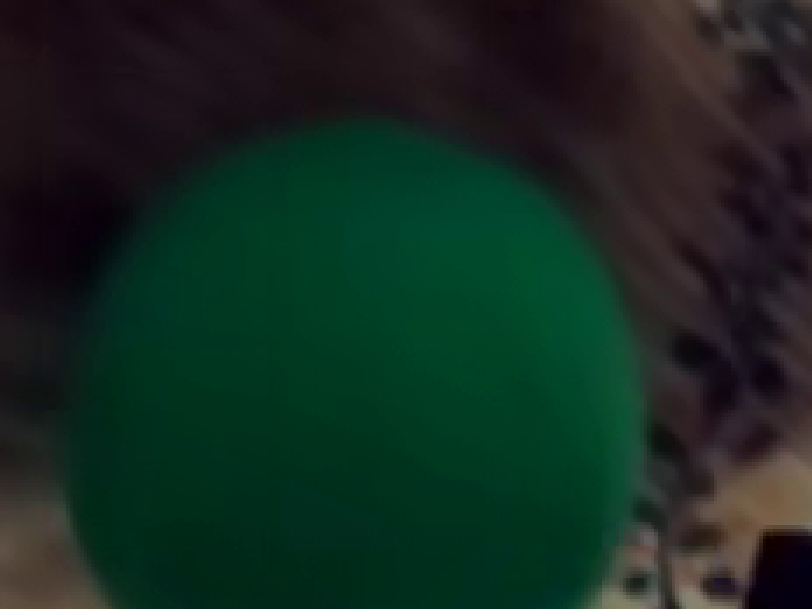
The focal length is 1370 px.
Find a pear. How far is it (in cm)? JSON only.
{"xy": [344, 439], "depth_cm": 12.2}
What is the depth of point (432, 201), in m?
0.126
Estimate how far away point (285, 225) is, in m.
0.124
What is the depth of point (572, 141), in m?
0.164
